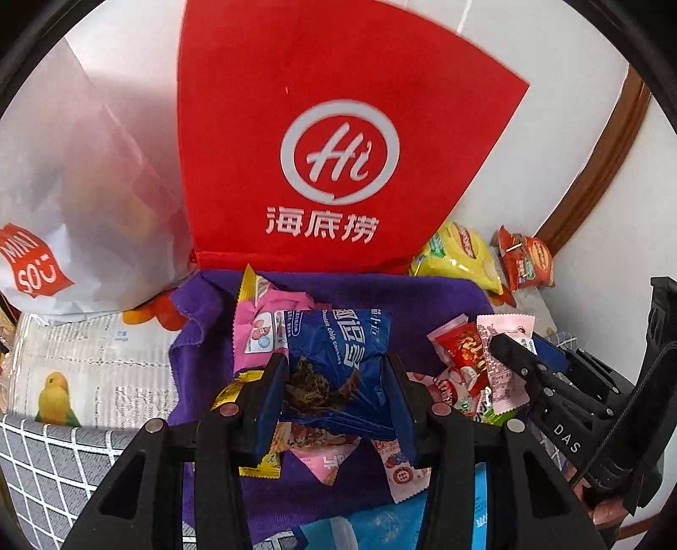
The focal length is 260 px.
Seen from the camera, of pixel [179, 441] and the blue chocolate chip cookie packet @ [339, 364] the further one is the blue chocolate chip cookie packet @ [339, 364].
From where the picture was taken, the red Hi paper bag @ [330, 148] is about 16 cm away.
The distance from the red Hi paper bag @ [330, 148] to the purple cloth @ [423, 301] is 20 cm.
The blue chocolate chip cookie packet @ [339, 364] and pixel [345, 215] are 13 cm apart.
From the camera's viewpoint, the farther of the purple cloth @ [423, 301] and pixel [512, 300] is pixel [512, 300].
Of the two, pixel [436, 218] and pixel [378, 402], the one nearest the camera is pixel [378, 402].
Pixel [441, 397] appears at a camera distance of 21 cm.
